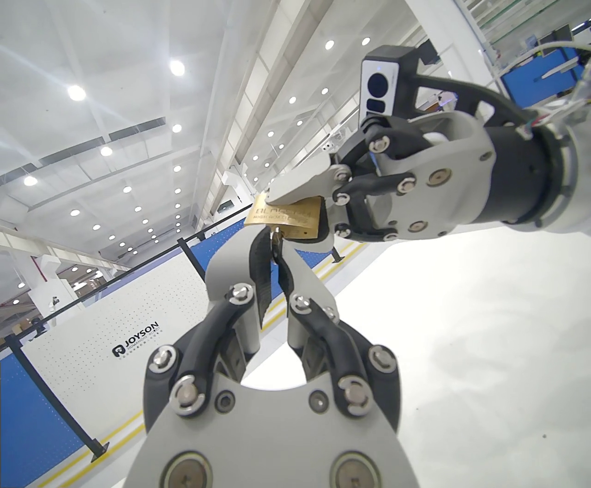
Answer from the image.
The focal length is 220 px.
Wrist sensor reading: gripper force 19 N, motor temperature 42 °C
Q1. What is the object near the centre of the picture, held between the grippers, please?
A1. A brass padlock

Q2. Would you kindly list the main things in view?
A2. Two robot grippers, a gold-coloured metal lock, white and blue partition panels, a white surface and ceiling lights are in view.

Q3. Please report the distance between the lens and the point seen at (276, 238). Give it in centimetres. Tell me briefly.
A3. The camera is 14 cm from the point seen at (276, 238).

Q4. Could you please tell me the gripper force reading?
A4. 19 N

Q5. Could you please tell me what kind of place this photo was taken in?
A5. A large, bright industrial hall

